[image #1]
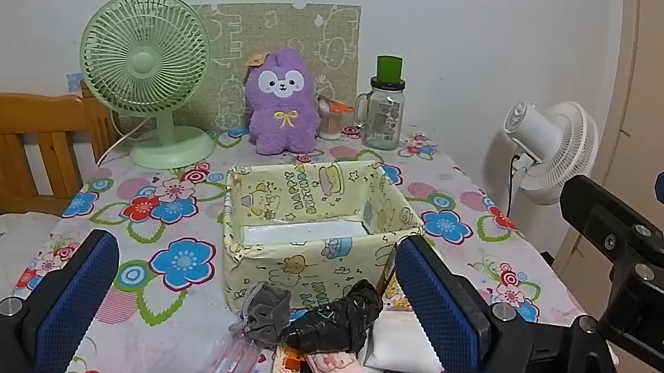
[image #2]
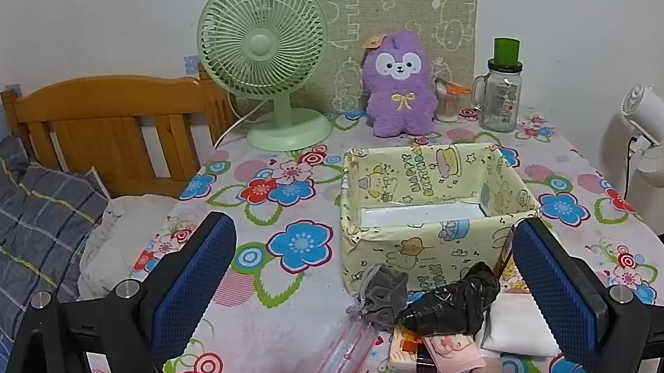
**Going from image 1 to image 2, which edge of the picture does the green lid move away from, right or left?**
Left.

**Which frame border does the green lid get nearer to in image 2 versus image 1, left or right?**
Right.

